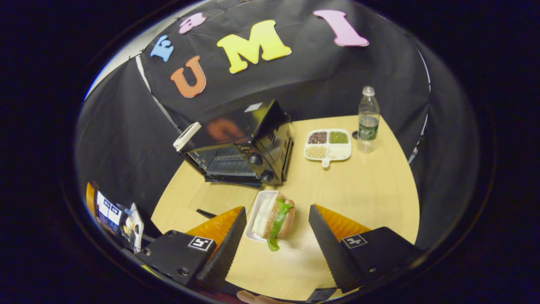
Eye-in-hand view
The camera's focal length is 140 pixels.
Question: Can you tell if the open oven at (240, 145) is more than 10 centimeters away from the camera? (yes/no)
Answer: Yes

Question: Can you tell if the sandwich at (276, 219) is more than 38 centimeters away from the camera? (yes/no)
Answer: No

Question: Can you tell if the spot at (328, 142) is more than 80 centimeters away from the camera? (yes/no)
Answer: No

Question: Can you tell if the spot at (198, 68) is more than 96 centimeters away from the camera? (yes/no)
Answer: No

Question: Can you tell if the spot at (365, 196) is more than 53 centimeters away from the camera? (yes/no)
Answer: No

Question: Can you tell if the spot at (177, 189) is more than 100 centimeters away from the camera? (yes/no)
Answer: No

